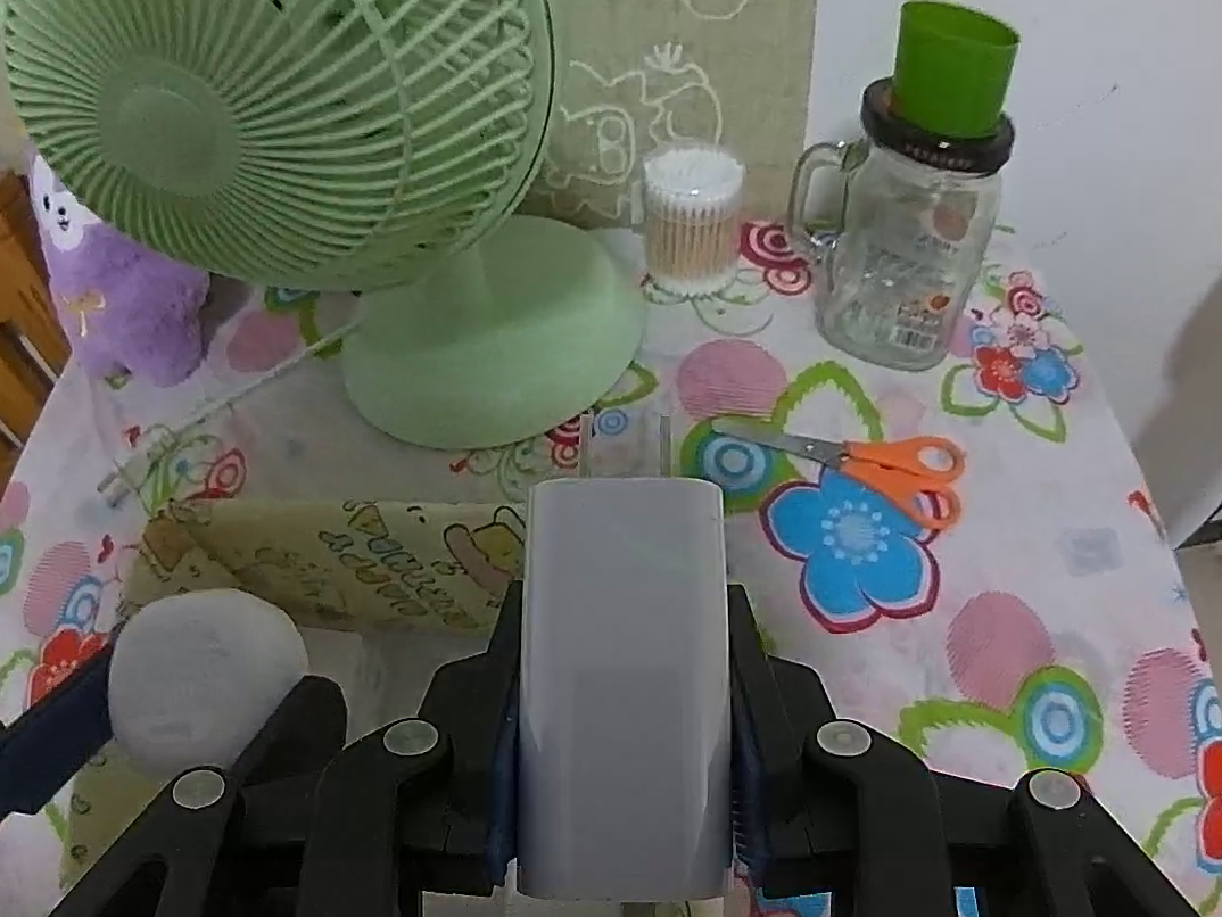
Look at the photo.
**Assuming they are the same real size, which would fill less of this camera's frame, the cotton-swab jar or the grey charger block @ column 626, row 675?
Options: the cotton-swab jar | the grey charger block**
the cotton-swab jar

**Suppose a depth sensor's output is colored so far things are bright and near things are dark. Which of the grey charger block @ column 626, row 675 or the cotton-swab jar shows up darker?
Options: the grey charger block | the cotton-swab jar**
the grey charger block

